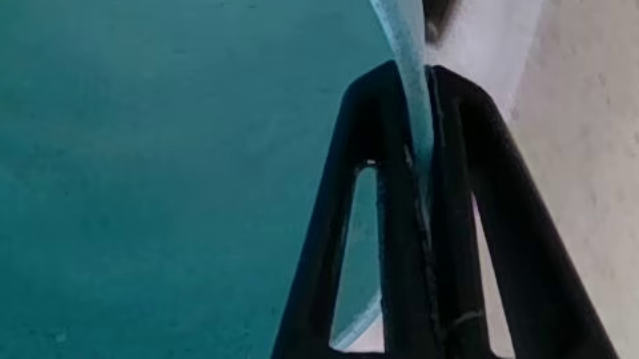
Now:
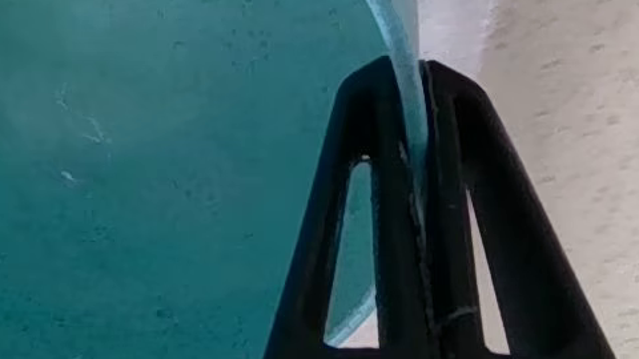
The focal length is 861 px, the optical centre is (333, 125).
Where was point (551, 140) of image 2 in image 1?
[597, 160]
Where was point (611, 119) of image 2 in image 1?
out of view
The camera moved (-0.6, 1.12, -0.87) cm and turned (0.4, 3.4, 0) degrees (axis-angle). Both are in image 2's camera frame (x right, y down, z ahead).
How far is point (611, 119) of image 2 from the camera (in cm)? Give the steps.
Same point in image 1: out of view, so can't triangulate
Estimated depth ≈ 37.9 cm
